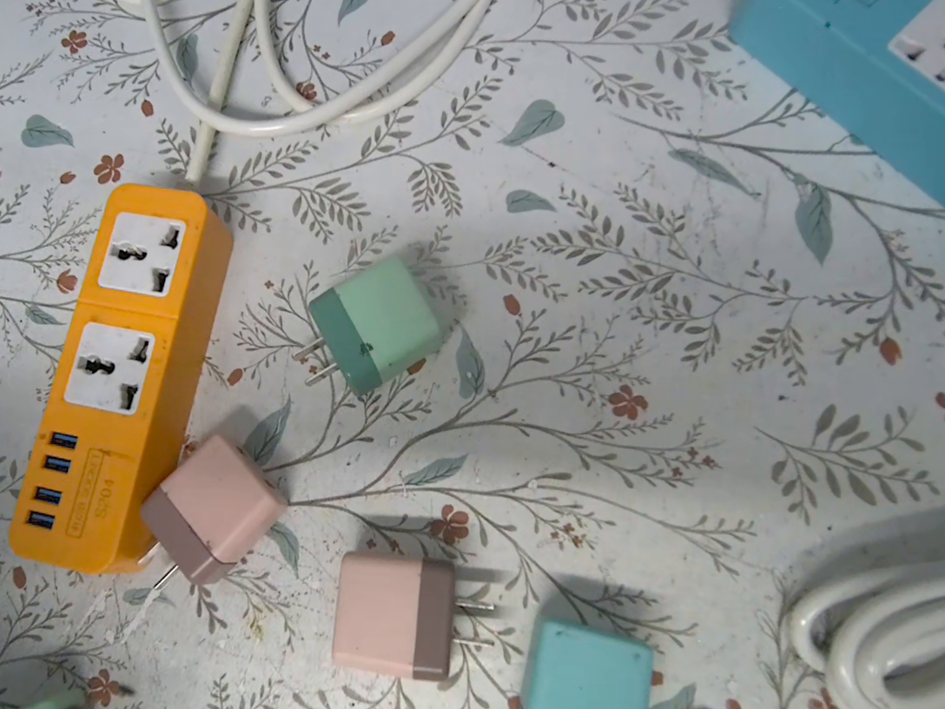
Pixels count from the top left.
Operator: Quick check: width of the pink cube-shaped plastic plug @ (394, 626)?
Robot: approx. 45 mm
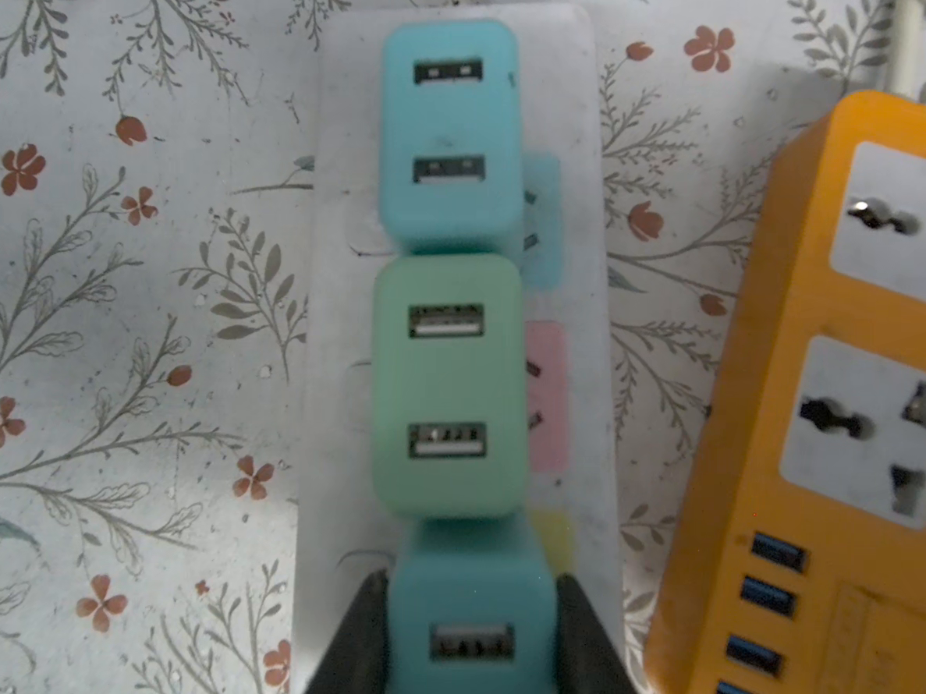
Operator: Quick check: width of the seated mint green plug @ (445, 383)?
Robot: approx. 25 mm
